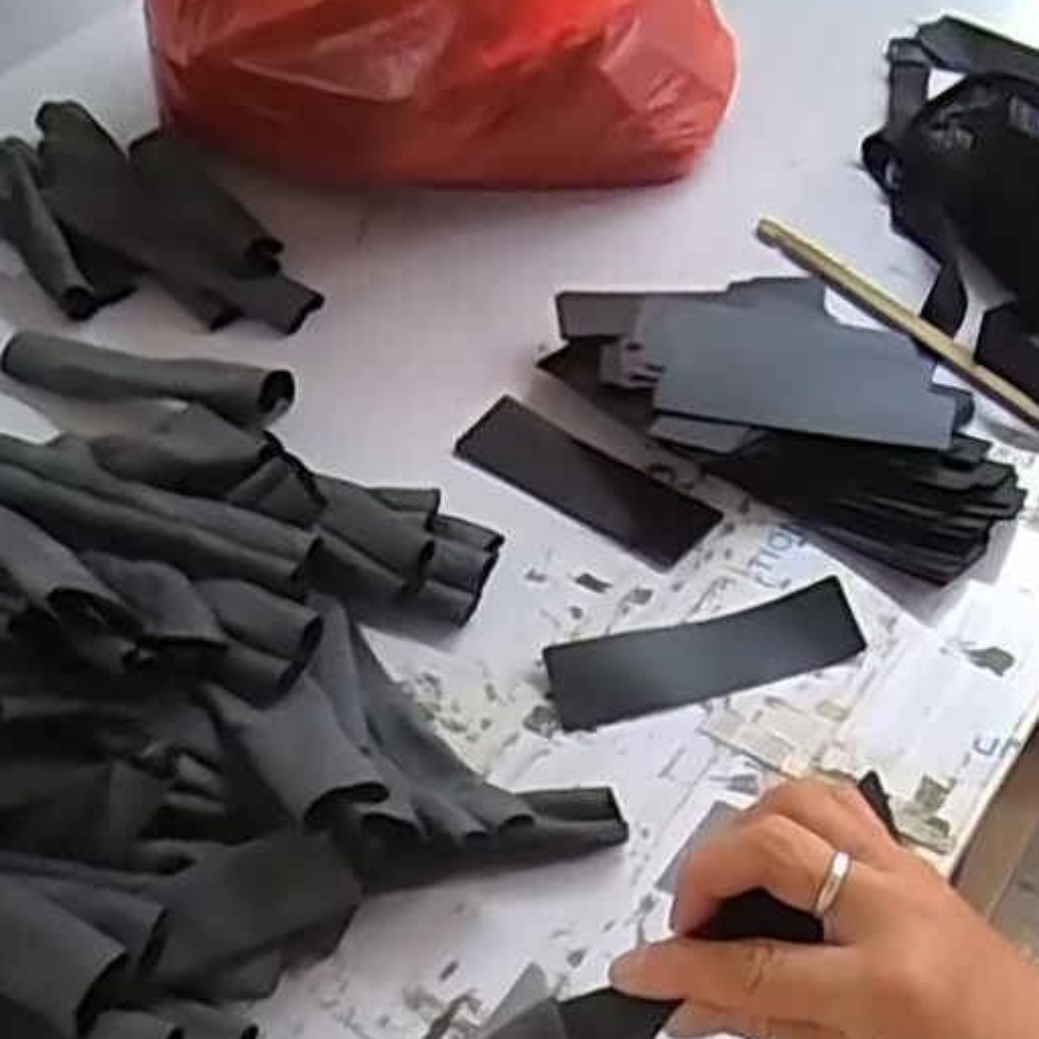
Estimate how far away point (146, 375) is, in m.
0.693
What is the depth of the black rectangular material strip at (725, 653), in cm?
61.7
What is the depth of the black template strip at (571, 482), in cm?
68.7
